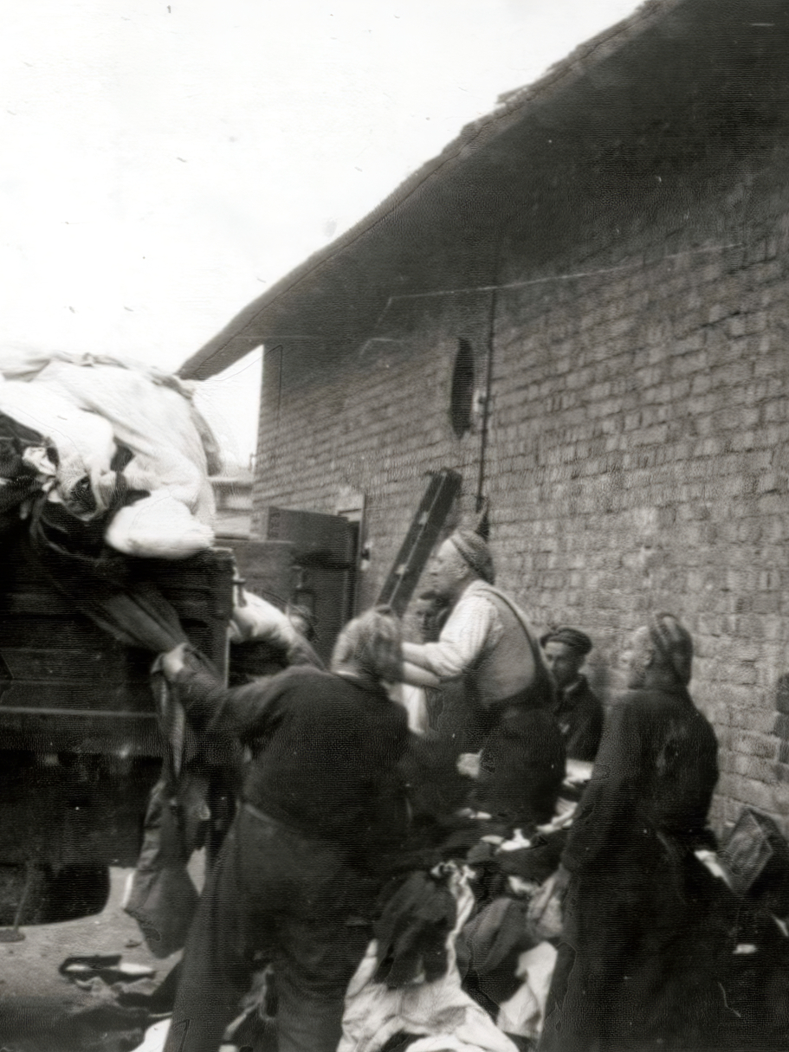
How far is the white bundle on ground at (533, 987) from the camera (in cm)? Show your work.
Endpoints: (542, 941), (522, 1037)
Actual span ~ 34.9 cm
Span in pixels = sqrt((542 - 522)**2 + (1037 - 941)**2) = 98 px
Focal length ~ 1340 px
Depth = focal length * actual span / span in pixels = 1340 * 34.9 / 98 = 477.2 cm
